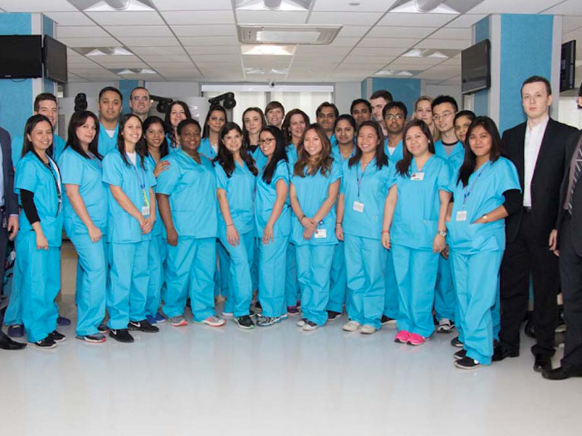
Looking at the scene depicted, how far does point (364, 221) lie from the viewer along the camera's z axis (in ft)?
12.8

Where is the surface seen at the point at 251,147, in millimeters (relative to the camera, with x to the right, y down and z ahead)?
(-327, -578, 4495)

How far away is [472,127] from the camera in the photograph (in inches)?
131

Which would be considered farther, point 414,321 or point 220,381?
point 414,321

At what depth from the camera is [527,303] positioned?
3.47 meters

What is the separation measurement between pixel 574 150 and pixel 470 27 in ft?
11.2

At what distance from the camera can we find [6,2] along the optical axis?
4.79 m

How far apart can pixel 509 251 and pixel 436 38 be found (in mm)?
4053

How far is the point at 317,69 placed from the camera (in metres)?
9.42

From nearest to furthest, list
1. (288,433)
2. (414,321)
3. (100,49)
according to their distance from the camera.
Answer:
(288,433), (414,321), (100,49)

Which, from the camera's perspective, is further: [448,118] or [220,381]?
[448,118]

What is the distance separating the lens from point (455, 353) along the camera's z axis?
11.6 ft

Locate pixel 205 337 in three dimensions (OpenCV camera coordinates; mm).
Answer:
(-605, 845, 3871)

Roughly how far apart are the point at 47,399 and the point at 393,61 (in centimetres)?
713

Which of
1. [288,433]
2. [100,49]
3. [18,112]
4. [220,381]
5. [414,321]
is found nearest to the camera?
[288,433]

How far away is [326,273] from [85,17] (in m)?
3.59

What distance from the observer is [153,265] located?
4.08 m

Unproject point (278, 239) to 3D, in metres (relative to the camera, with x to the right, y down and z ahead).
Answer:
(-0.09, 0.16, 4.07)

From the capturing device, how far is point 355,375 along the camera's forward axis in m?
3.20

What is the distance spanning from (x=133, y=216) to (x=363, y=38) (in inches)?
163

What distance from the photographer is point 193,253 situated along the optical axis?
4.09m

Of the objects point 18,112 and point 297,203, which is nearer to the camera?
point 297,203

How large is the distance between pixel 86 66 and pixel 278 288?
6.33m
